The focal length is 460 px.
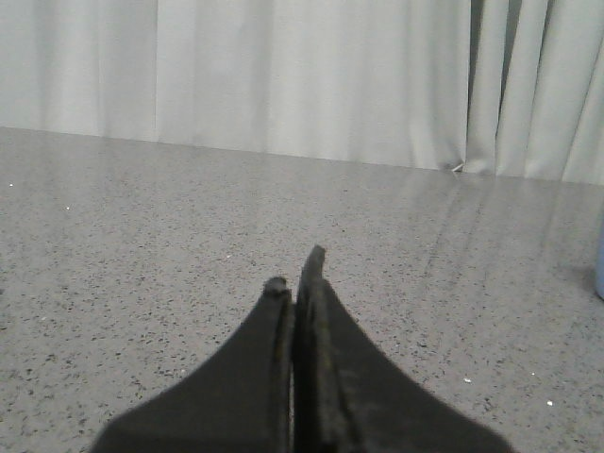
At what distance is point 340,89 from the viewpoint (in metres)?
0.756

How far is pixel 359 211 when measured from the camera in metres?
0.542

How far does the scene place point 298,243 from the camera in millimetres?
433

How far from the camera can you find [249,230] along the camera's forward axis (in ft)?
1.479

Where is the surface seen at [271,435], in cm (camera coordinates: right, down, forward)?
(-0.4, 2.8, 5.6)

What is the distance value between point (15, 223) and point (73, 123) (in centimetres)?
40.5

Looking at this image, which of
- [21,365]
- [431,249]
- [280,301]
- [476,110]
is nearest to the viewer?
[280,301]

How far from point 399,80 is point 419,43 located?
62mm

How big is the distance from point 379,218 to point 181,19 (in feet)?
1.478

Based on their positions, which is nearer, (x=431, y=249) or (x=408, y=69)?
(x=431, y=249)

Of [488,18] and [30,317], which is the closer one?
[30,317]

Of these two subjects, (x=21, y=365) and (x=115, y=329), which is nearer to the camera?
(x=21, y=365)

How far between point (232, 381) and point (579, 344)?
32.1 centimetres

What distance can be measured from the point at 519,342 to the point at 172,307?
23.2 centimetres

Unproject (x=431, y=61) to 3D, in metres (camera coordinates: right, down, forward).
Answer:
(0.205, -0.229, 0.741)

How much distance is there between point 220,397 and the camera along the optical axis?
0.065 metres

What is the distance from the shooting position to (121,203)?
0.490 meters

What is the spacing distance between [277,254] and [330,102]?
422 millimetres

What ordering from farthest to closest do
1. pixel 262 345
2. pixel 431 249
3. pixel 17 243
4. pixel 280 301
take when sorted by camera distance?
pixel 431 249, pixel 17 243, pixel 280 301, pixel 262 345

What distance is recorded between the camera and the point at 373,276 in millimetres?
384

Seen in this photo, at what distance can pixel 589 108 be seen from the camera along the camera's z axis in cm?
77.6

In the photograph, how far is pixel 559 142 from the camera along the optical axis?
31.26 inches

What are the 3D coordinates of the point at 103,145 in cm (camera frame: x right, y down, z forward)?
(-30.9, -9.3, 72.2)
